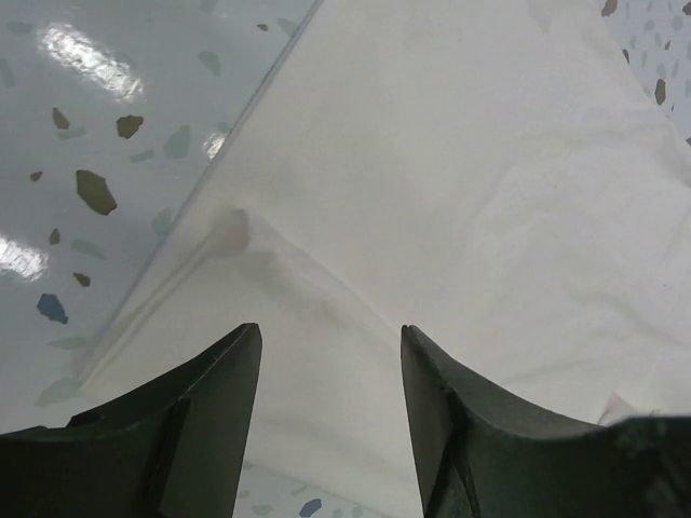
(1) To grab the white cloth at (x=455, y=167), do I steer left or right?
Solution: Right.
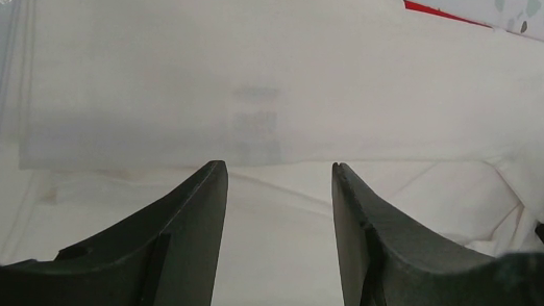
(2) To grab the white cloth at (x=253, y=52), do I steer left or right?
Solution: Left.
